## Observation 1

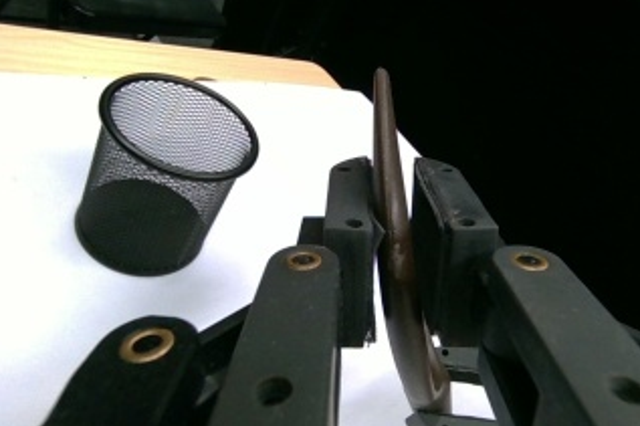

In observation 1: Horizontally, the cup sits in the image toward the left.
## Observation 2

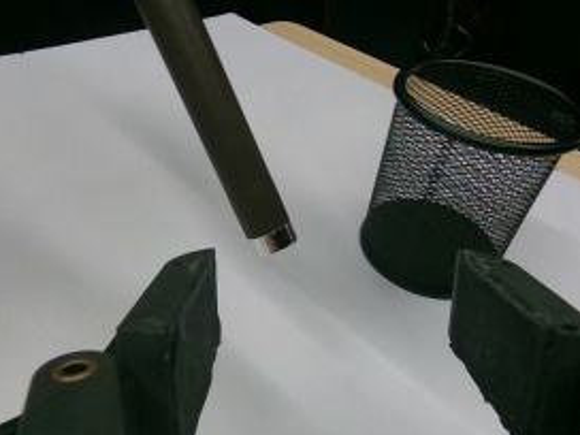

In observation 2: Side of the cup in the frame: right.
